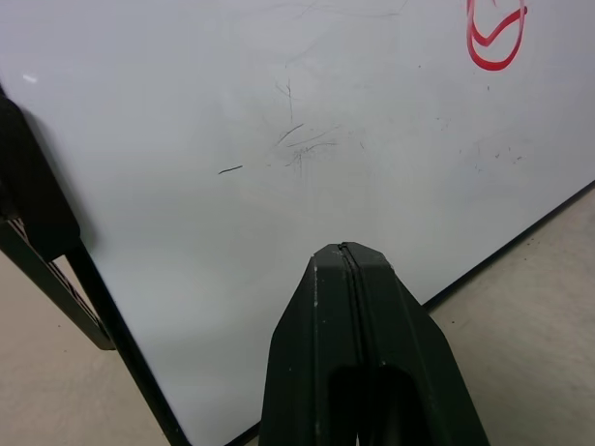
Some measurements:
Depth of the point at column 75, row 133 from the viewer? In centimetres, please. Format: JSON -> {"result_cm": 9.6}
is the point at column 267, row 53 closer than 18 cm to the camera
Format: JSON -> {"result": true}
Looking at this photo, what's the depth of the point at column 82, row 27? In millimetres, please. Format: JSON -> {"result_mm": 86}
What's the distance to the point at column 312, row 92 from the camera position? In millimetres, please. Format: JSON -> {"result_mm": 118}
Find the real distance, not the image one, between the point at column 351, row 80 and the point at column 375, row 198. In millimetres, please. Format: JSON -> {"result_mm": 41}
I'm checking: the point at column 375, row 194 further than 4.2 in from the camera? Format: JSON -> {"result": true}
